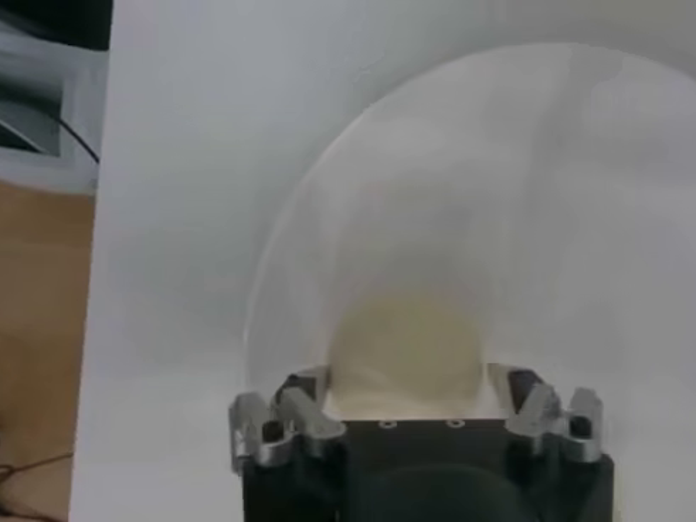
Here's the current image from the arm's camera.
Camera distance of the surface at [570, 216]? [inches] 9.3
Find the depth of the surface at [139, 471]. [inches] 9.8
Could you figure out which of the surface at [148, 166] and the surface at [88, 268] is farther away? surface at [88, 268]
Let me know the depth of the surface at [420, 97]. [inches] 8.7
